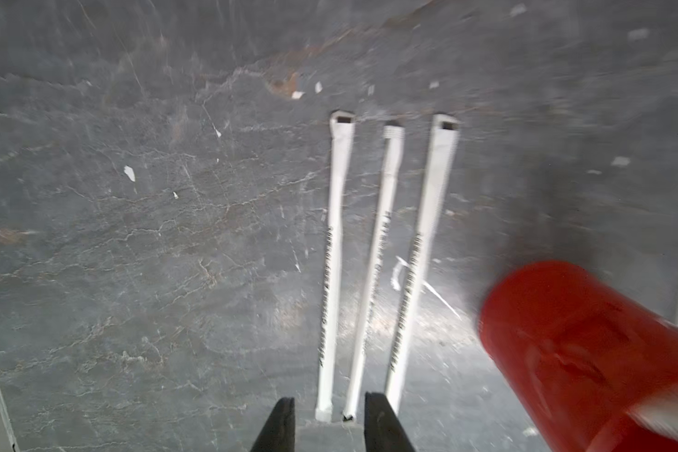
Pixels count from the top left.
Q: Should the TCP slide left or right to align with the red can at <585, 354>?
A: right
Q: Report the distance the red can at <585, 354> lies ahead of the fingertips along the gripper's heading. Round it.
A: 5 cm
